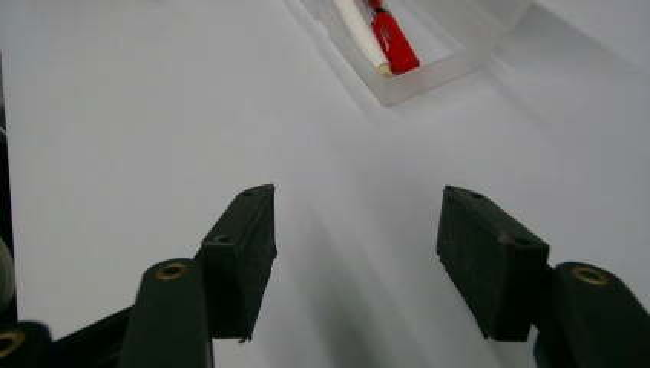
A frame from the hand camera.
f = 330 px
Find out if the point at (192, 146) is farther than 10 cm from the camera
yes
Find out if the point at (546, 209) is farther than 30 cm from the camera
no
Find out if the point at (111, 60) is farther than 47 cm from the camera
no
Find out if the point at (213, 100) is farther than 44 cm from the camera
no
